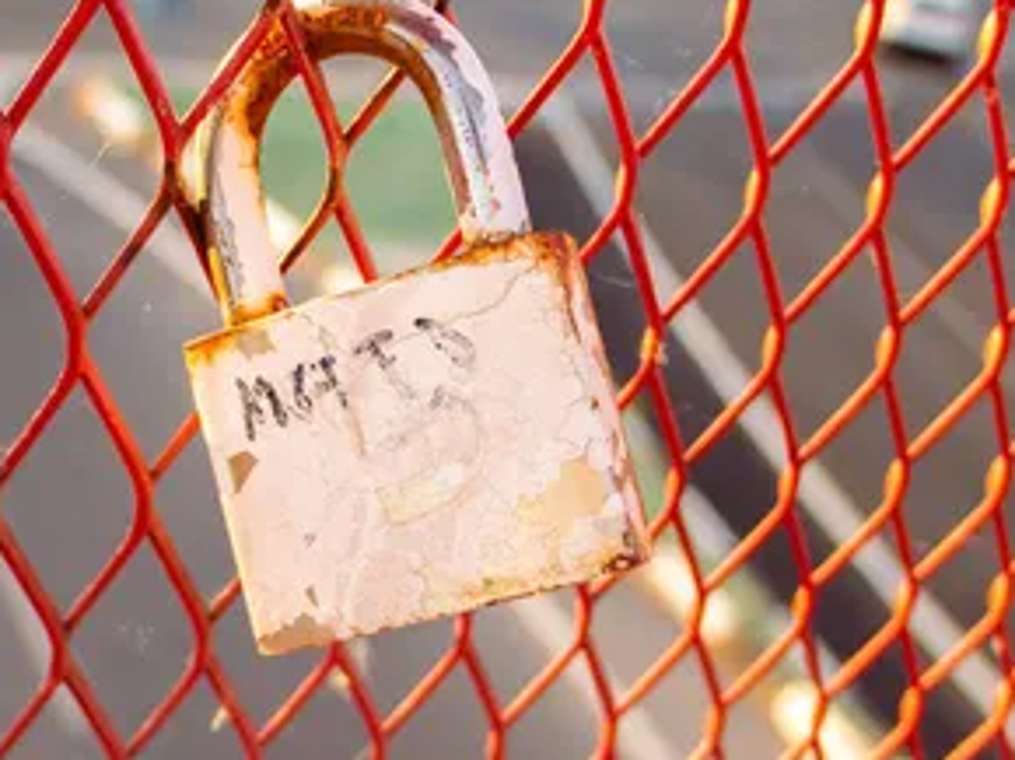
1. If I'm looking through this camera, how far away is the padlock at pixel column 404, row 372, in mm?
278 mm
2. Camera distance of the handwritten text on padlock at pixel column 376, row 358, in mm?
278 mm
3. At what distance from the camera does the spot at pixel column 379, row 22 appear, in mm?
293 mm
4. What's the z-distance of the padlock shackle from the camera, in mm?
294 mm
5. Camera-to-spot at pixel column 544, row 309 range, in mm?
280 mm
6. Is the spot at pixel column 533, row 537 more than 660 mm from where the picture was taken?
no
7. From this vantage point, how far off is the spot at pixel column 516, row 390, in mm?
279 mm
